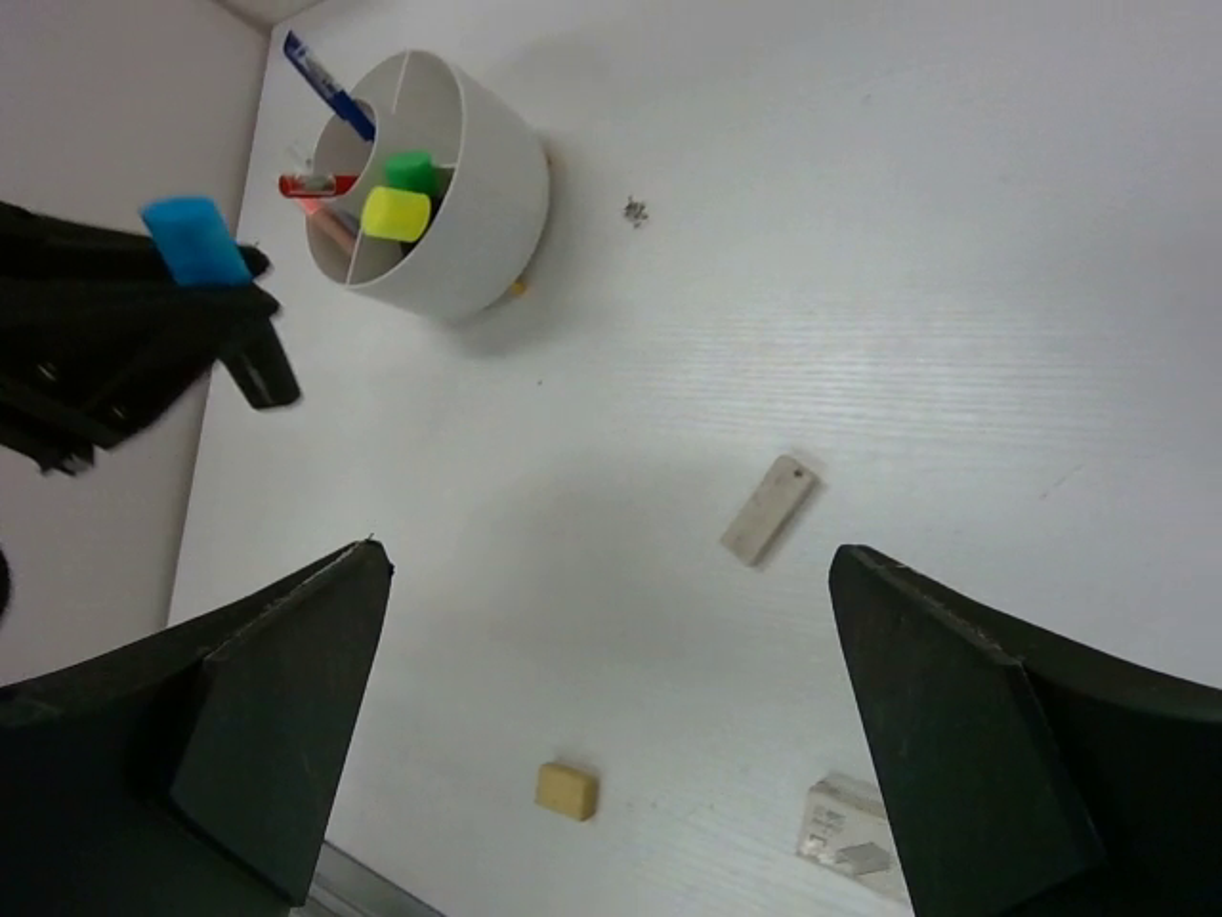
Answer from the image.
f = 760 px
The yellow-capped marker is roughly 3.5 centimetres across.
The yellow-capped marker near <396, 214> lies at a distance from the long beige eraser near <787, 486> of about 24.0 centimetres.
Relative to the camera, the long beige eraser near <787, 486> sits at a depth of 35.5 centimetres.
